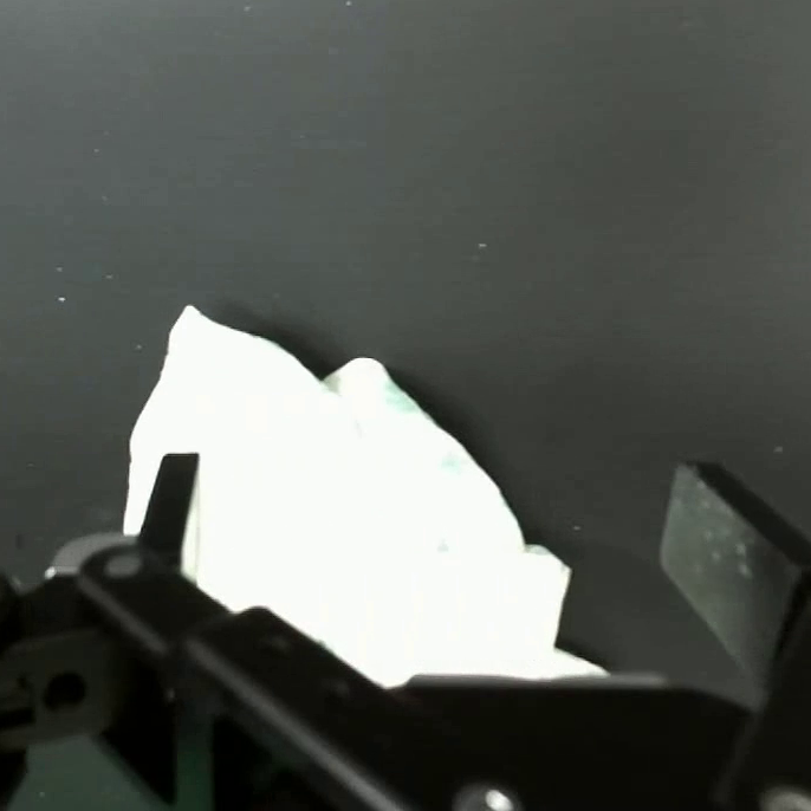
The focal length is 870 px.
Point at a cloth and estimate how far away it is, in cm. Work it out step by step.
Pixel: (352, 529)
Edge pixels: (146, 406), (559, 613)
Size in the image = sqrt((559 - 146)^2 + (613 - 406)^2) = 462 px
Physical size: about 18.1 cm
Distance from the camera = focal length * physical size / size in the image = 870 * 18.1 / 462 = 34.1 cm
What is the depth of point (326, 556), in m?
0.33
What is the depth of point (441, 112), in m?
0.27
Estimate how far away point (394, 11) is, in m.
0.26
